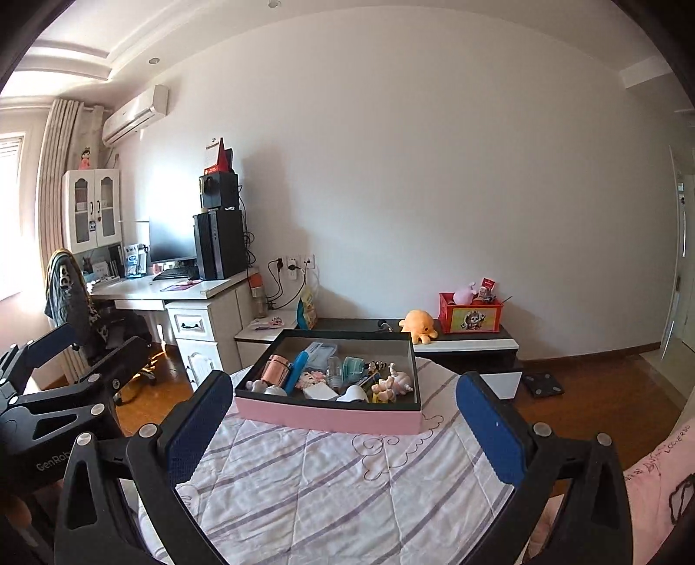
Straight-line distance, the surface at (244, 244) to the surface at (531, 124): 196.8cm.
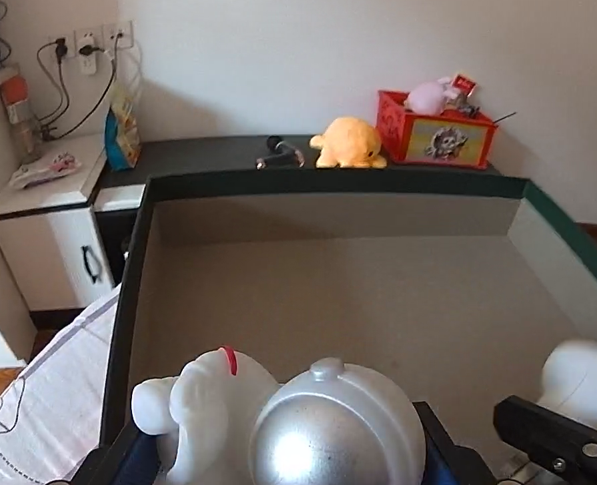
Straight-line distance, the surface at (219, 136) to the surface at (386, 165): 50.9cm.
